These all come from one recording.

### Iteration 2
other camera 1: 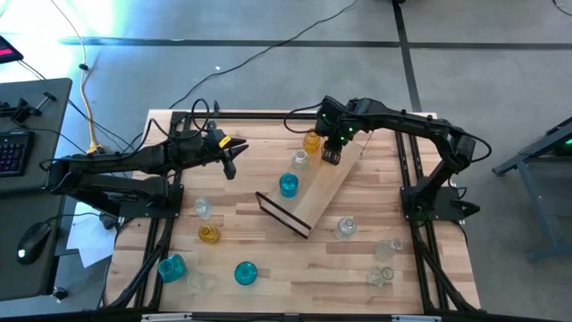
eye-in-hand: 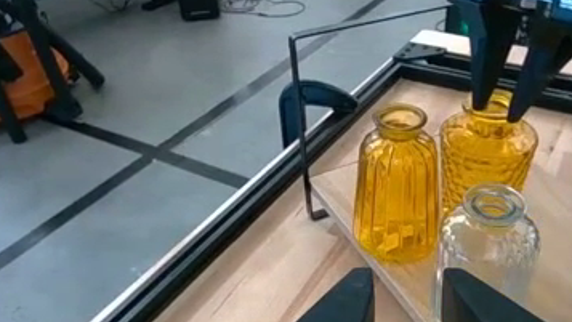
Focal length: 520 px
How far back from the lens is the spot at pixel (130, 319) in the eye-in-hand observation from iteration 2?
~40.9cm

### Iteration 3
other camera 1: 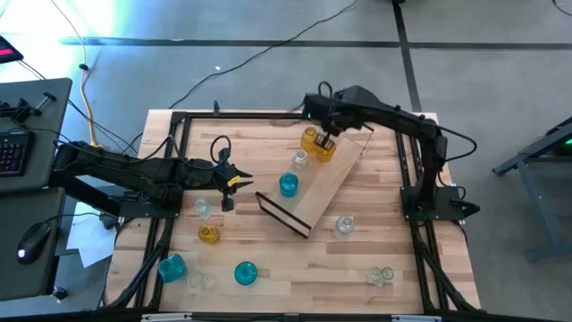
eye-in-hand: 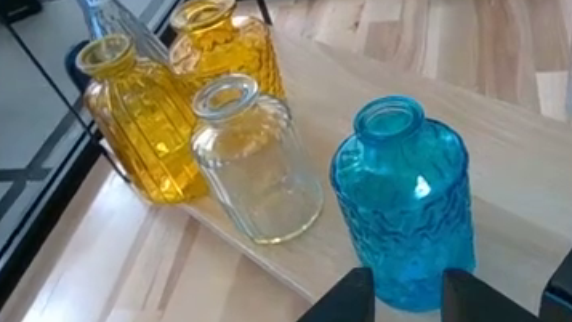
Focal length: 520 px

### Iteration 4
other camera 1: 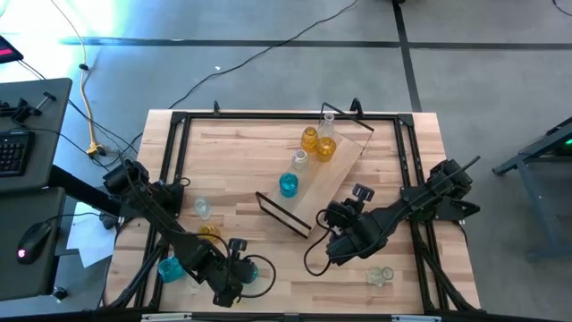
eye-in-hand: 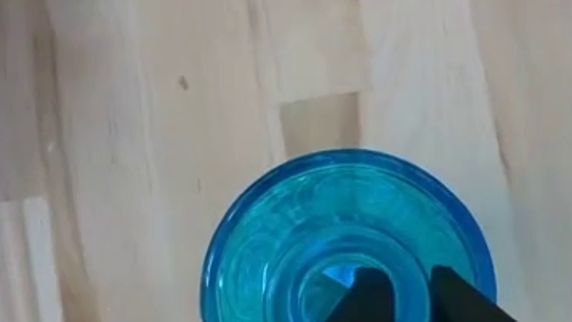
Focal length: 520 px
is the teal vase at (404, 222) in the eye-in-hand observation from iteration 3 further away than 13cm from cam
Yep
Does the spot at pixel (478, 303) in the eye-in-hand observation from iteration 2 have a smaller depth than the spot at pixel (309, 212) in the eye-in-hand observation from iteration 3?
Yep
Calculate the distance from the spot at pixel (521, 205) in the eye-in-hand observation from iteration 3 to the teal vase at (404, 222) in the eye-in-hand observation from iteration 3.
~11.5cm
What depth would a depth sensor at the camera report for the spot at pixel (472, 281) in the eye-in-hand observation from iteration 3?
~9.3cm
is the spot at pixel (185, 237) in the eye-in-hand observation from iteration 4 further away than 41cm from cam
Nope
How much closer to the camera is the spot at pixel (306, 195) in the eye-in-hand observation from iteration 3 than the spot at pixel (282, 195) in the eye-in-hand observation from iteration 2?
21.5cm
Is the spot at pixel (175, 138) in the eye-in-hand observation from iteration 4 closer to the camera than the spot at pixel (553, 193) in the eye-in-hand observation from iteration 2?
Yep
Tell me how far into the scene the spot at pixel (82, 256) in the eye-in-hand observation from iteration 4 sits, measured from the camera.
~21.0cm
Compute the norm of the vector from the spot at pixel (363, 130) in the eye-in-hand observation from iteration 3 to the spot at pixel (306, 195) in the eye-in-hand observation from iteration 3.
~11.0cm
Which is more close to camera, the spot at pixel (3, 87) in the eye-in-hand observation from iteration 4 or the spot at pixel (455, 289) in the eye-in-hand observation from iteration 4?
The spot at pixel (455, 289) in the eye-in-hand observation from iteration 4
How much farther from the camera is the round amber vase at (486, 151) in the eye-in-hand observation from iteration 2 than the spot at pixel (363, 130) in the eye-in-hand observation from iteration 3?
12.2cm
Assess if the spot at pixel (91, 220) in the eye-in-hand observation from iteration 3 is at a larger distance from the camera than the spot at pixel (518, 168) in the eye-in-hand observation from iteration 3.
Yep
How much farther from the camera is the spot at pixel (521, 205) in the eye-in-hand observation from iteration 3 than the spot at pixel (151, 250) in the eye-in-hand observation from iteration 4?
8.3cm
